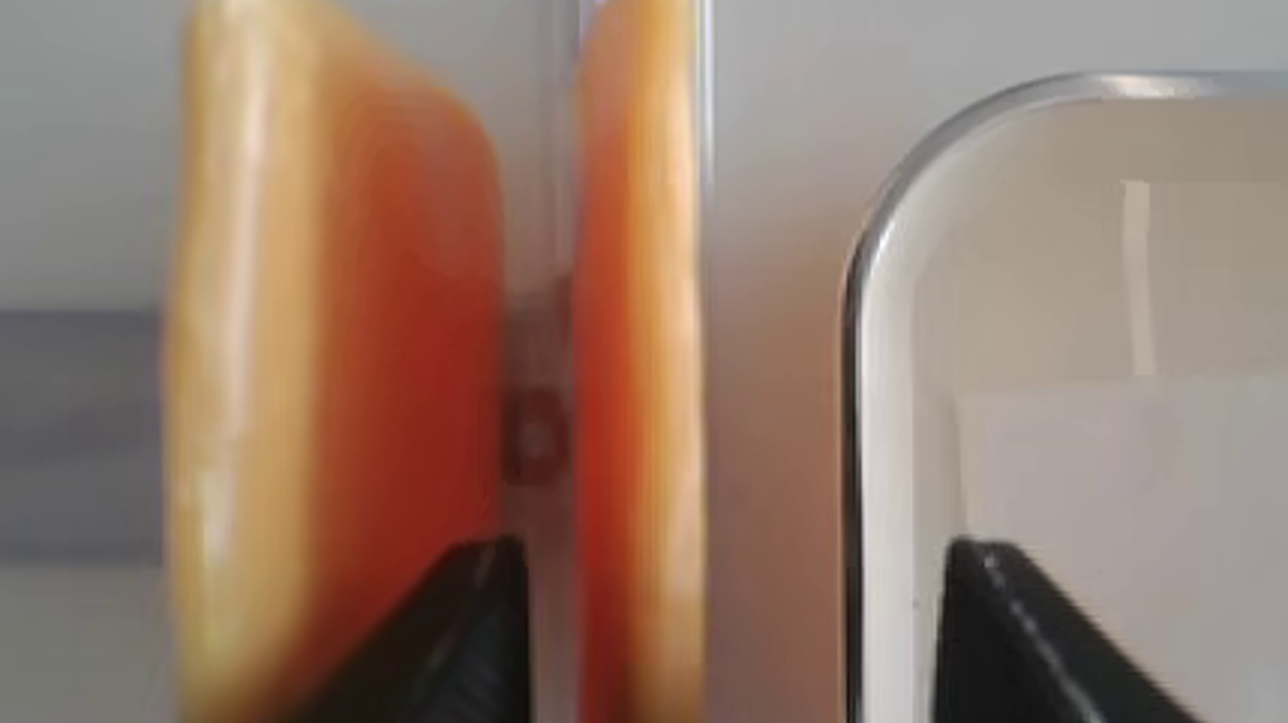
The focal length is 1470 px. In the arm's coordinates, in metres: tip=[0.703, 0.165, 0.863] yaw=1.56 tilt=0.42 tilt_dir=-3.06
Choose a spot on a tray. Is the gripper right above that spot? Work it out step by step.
Tray: pixel (875, 505)
Where the gripper would land: (733, 599)
Gap right in the picture ≈ 0.016 m
Gap up in the picture ≈ -0.001 m
Picture right, in the arm's axes = (cos(yaw), sin(yaw)) = (cos(1.56), sin(1.56)) = (0.011, 1.000)
Picture up, in the arm's axes = (-sin(yaw), cos(yaw)) = (-1.000, 0.011)
Move = gap right × picture right + gap up × picture up = 0.016 × (0.011, 1.000) + (-0.001) × (-1.000, 0.011) = (0.001, 0.016) m
Goal = tip + move = (0.703, 0.165) + (0.001, 0.016) = (0.704, 0.181) m
Length of the move = √(0.001² + 0.016²) = 0.016 m
Lined up (within 0.02 m)? 0.016 < 0.02, so yes
